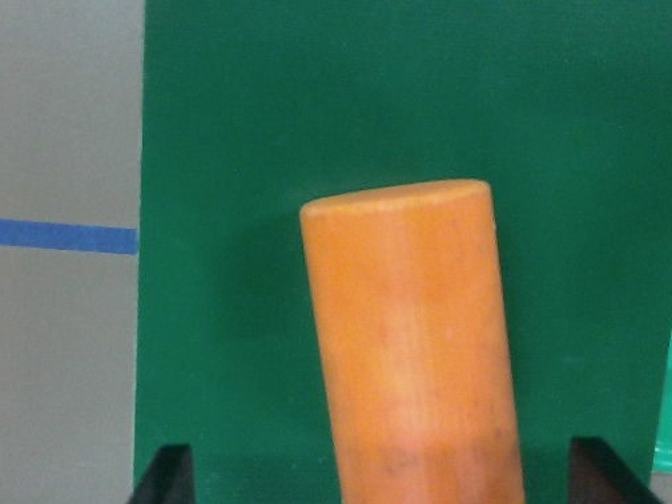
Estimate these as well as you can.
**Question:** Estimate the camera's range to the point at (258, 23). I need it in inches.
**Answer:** 6 inches.

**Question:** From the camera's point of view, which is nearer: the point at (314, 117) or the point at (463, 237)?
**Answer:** The point at (463, 237).

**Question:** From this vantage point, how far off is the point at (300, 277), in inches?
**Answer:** 7 inches.

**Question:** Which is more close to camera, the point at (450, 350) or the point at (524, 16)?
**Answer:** The point at (450, 350).

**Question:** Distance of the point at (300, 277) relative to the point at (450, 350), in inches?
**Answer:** 2 inches.

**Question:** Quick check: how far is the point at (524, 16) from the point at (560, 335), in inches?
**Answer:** 3 inches.

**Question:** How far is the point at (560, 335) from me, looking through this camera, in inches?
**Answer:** 7 inches.

